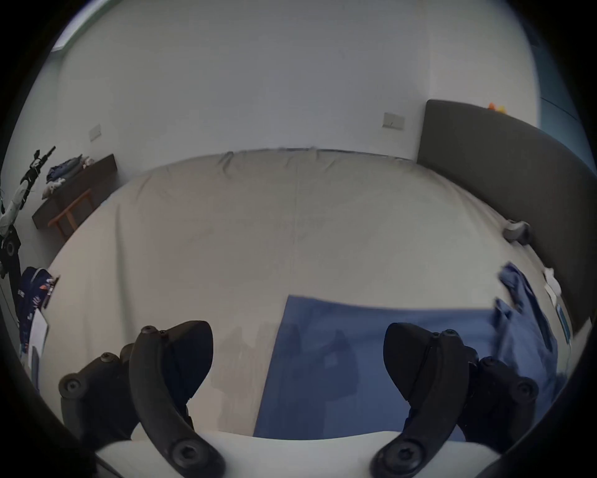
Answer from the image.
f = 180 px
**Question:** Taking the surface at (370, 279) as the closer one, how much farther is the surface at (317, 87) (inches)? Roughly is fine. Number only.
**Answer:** 20

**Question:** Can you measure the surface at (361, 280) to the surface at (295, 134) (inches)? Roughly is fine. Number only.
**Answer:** 38

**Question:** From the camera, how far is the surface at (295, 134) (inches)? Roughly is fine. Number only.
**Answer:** 36

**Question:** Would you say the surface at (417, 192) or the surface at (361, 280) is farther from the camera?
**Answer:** surface at (417, 192)

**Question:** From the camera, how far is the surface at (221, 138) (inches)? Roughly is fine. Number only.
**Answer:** 34

